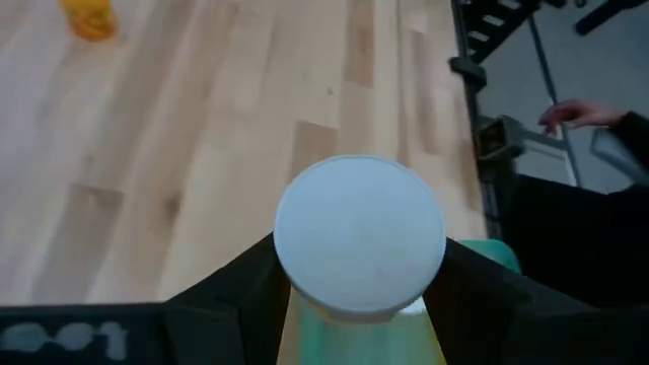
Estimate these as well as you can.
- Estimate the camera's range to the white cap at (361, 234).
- 8.5 cm
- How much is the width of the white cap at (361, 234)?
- 4.4 cm
